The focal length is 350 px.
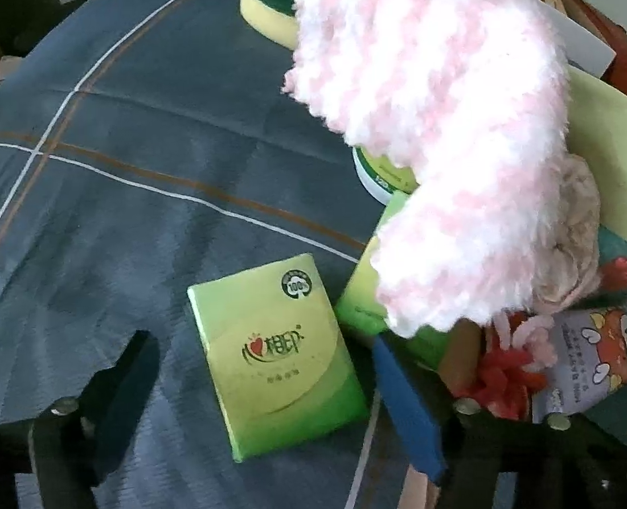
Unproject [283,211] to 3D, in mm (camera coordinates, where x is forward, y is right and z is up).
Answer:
(154, -13, 19)

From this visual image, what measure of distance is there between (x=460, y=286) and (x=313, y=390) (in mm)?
56

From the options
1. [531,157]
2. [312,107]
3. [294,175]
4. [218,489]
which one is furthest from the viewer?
[294,175]

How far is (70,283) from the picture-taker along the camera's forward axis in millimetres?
124

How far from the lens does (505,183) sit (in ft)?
0.24

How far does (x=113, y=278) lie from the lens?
12.9cm

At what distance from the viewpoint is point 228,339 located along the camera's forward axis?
0.357 ft

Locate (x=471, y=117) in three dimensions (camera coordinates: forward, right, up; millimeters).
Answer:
(82, 44, 36)

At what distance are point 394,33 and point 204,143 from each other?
0.353 feet

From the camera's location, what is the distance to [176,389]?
118 millimetres

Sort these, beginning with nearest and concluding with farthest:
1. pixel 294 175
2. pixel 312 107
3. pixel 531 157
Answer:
pixel 531 157
pixel 312 107
pixel 294 175

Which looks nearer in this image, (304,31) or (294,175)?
(304,31)

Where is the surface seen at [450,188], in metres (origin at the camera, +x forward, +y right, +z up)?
(0.085, 0.036, 0.016)

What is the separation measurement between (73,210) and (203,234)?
0.07 metres

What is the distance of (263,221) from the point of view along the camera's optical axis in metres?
0.15

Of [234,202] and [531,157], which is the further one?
[234,202]

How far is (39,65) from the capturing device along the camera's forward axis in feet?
0.57

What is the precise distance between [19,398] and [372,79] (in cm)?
18.7

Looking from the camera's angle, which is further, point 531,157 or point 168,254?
point 168,254

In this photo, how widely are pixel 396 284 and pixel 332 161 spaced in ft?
0.30

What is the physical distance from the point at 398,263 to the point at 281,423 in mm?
60

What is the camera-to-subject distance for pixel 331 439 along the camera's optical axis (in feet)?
0.39

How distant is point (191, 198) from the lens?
14.9cm
